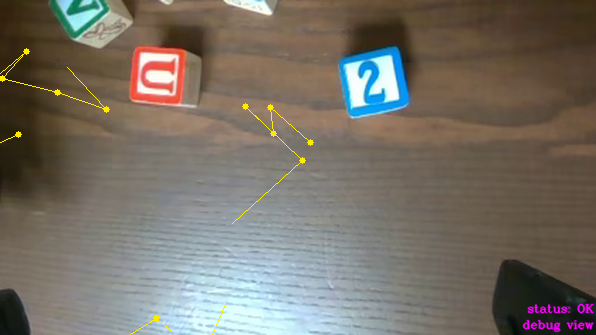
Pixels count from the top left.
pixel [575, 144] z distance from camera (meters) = 0.252
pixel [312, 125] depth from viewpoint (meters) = 0.264
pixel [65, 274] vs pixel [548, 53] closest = pixel [548, 53]
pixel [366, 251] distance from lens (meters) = 0.267
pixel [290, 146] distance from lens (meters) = 0.267
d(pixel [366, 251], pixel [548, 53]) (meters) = 0.140
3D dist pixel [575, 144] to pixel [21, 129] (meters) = 0.325
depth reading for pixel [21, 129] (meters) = 0.284
